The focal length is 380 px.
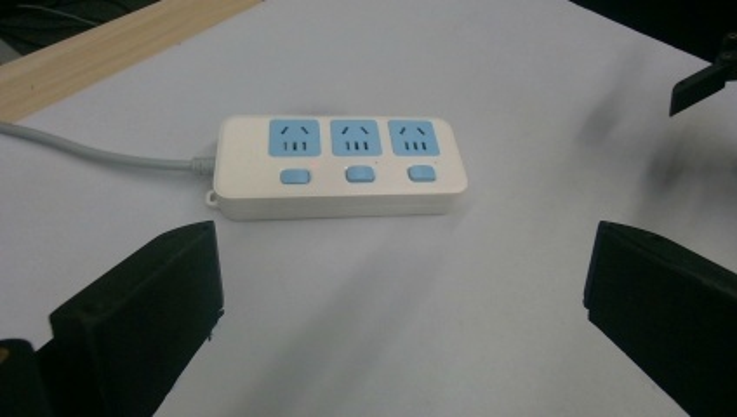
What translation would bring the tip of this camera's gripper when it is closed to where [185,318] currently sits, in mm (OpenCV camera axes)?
(-45, 14, -41)

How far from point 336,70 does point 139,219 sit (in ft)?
0.674

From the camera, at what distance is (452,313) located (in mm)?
238

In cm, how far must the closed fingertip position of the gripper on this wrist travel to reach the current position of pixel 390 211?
14.8

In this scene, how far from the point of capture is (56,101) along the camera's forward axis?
286 millimetres

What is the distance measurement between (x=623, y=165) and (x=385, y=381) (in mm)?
277

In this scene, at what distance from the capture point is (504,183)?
300 millimetres

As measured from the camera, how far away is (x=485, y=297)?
246 millimetres

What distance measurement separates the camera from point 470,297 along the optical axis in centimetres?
24.5

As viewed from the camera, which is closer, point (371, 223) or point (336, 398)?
point (336, 398)

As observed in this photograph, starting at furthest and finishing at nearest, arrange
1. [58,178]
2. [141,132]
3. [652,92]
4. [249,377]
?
[652,92] > [141,132] > [58,178] > [249,377]

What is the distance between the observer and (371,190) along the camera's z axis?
0.799 feet

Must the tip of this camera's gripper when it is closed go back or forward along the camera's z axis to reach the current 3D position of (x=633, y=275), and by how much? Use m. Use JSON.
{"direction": "back", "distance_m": 0.040}

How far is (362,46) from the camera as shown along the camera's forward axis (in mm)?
369

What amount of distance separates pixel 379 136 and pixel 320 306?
0.124 m

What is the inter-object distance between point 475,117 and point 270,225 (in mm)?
203

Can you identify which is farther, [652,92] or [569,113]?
[652,92]

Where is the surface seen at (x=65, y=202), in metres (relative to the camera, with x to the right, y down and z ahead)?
(-0.197, -0.004, 0.243)

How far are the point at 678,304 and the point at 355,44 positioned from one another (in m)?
0.357

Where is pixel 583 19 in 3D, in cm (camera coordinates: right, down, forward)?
(25.7, -22.7, 44.9)

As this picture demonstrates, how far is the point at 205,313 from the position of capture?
0.260ft

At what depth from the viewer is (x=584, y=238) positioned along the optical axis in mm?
282

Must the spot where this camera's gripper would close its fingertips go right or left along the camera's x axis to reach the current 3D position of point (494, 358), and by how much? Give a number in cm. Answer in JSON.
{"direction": "right", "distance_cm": 6.6}

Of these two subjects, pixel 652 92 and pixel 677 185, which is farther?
pixel 652 92

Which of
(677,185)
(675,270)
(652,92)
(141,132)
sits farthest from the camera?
(652,92)

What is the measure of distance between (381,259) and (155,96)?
0.736 ft

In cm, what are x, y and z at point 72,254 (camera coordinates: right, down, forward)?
(-18.0, 2.8, 22.7)
